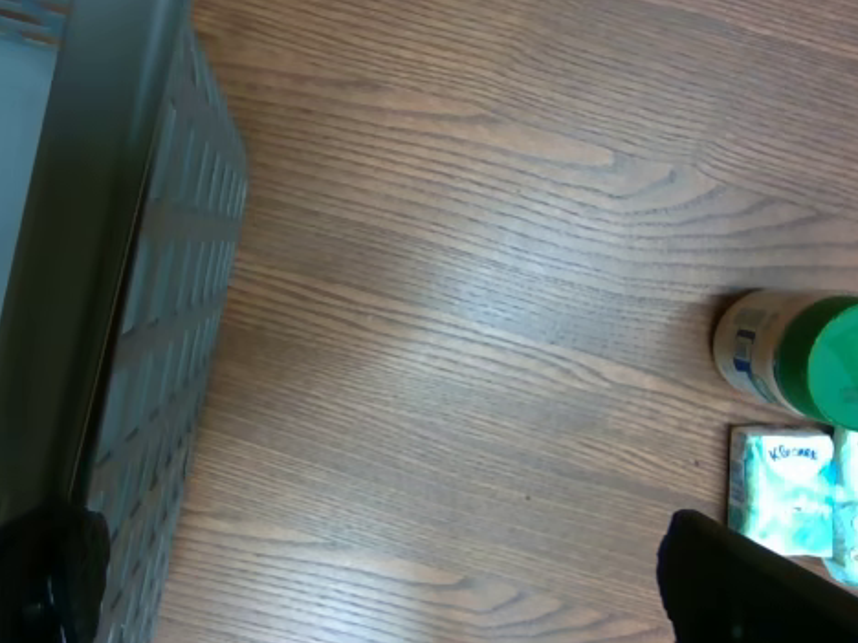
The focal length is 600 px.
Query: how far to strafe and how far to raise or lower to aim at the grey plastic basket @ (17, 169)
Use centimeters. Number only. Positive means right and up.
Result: (-21.3, +0.0)
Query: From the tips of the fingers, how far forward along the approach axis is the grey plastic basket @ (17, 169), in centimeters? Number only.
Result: 28.4
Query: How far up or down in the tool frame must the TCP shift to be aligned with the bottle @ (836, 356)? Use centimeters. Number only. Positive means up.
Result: -6.8
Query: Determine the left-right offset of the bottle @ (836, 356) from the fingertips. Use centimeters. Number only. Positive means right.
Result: +22.3
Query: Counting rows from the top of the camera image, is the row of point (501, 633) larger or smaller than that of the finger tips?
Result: larger
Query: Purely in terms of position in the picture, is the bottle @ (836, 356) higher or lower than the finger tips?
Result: higher
